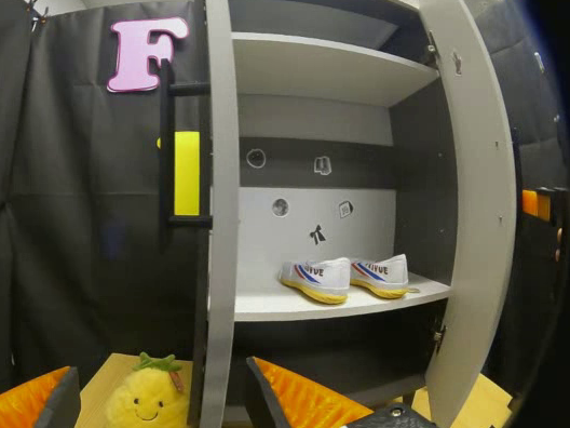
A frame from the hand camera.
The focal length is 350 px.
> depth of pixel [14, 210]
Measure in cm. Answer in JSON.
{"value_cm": 94.4}
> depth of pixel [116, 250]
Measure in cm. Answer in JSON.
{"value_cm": 106.4}
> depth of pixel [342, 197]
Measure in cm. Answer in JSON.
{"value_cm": 84.2}
